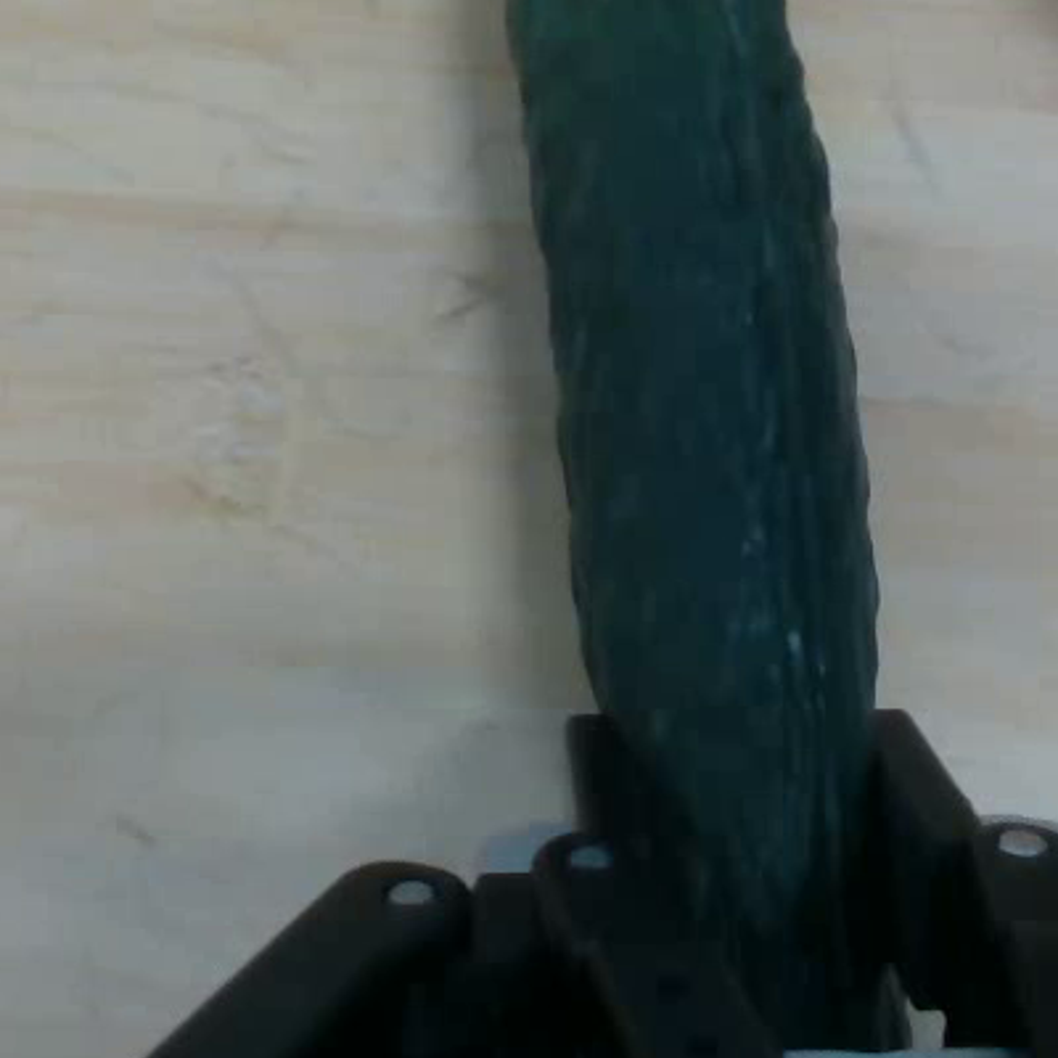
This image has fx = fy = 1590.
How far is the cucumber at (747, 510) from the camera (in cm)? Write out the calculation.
Actual span ≈ 3.4 cm
Edges: (570, 531), (867, 497)
Apparent span = √((867 − 570)² + (531 − 497)²) = 299 px
Depth = focal length × actual span ÷ apparent span = 1590 × 3.4 ÷ 299 = 18.1 cm
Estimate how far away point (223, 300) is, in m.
0.241
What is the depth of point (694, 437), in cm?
17.8
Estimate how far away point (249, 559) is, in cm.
23.0
